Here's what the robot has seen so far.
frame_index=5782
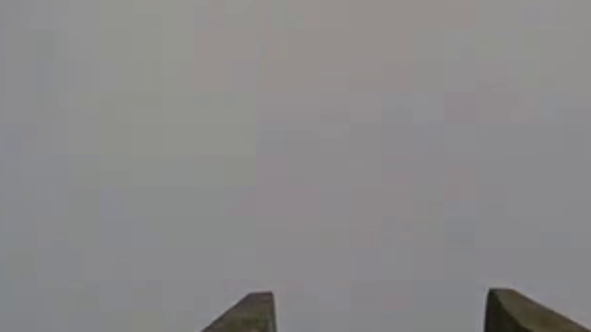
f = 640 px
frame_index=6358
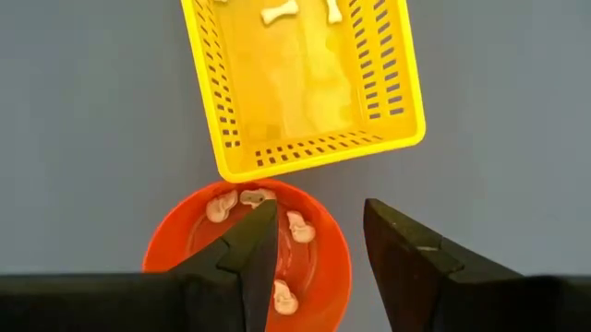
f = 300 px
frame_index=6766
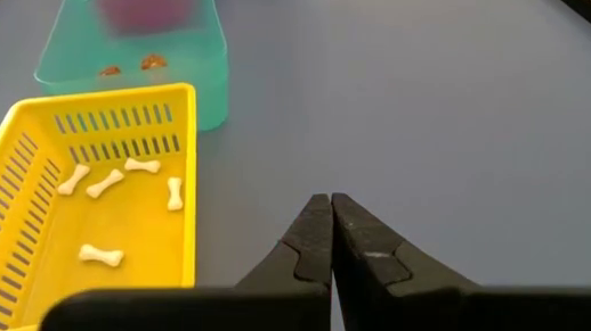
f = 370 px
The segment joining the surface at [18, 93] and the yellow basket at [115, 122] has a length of 16.0 centimeters.
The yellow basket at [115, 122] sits 24.6 centimeters from the camera.
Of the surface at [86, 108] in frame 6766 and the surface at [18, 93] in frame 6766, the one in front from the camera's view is the surface at [86, 108] in frame 6766.
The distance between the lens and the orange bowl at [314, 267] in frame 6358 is 20.8 centimeters.
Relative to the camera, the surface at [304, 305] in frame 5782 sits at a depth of 19.6 centimeters.
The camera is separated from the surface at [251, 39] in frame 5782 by 27.9 centimeters.
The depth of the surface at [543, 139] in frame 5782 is 24.9 centimeters.
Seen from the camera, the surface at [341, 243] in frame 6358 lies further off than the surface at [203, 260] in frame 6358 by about 11.3 centimeters.
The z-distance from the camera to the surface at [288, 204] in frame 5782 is 22.2 centimeters.
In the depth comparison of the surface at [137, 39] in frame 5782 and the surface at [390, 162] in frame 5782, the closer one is the surface at [390, 162] in frame 5782.
